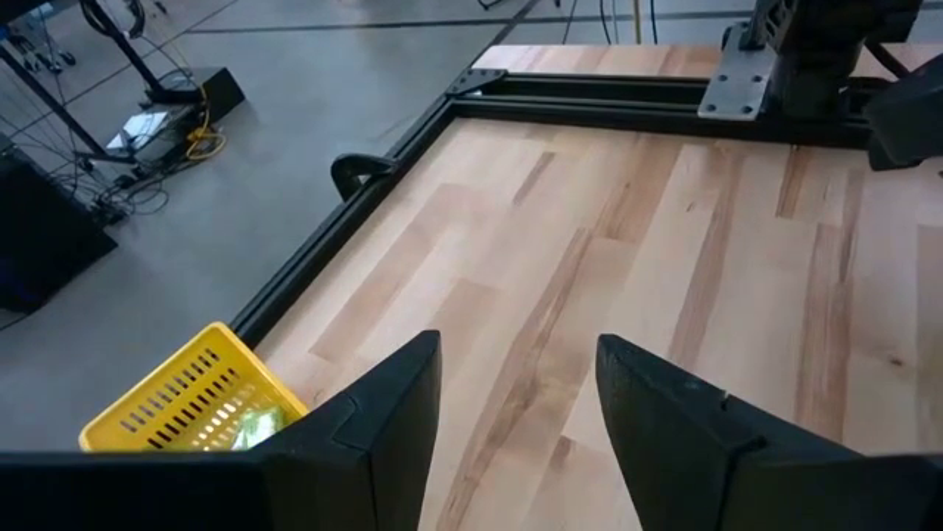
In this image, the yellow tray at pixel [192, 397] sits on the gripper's left.
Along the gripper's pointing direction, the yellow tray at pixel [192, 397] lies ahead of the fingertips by 224 mm.
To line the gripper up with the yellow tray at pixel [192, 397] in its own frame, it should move 237 mm left and 169 mm down.
